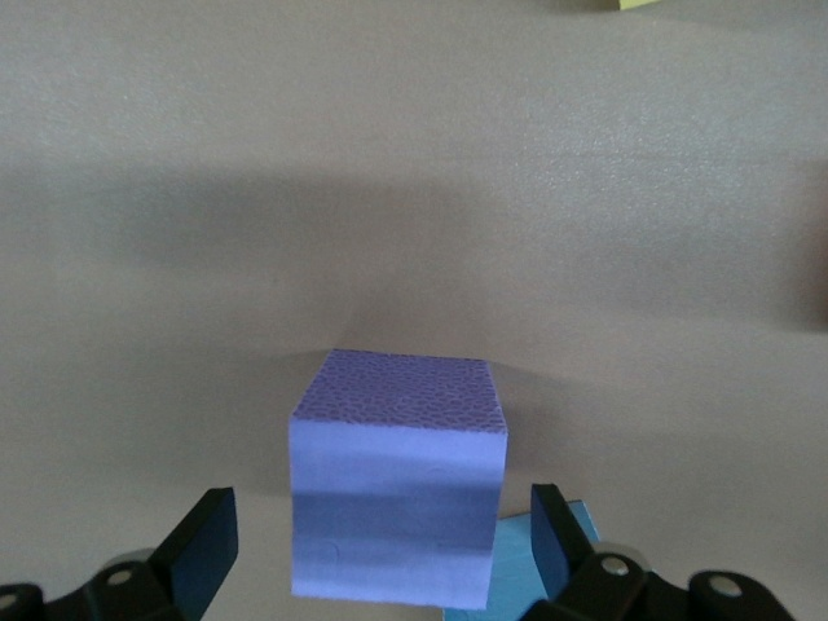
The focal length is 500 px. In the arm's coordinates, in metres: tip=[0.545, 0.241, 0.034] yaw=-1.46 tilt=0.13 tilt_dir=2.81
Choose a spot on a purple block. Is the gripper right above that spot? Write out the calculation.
Purple block: at (397, 436)
Where the gripper would land: (384, 494)
Gap right in the picture: about 0.008 m
Gap up in the picture: about 0.032 m
Picture right, in the arm's axes = (cos(yaw), sin(yaw)) = (cos(-1.46), sin(-1.46)) = (0.111, -0.994)
Picture up, in the arm's axes = (-sin(yaw), cos(yaw)) = (0.994, 0.111)
Move = gap right * picture right + gap up * picture up = 0.008 * (0.111, -0.994) + 0.032 * (0.994, 0.111) = (0.033, -0.004) m
Target = tip + move = (0.545, 0.241) + (0.033, -0.004) = (0.578, 0.237) m
Distance to move = sqrt(0.033^2 + (-0.004)^2) = 0.033 m
Lined up (within 0.02 m)? 0.033 >= 0.02, so no
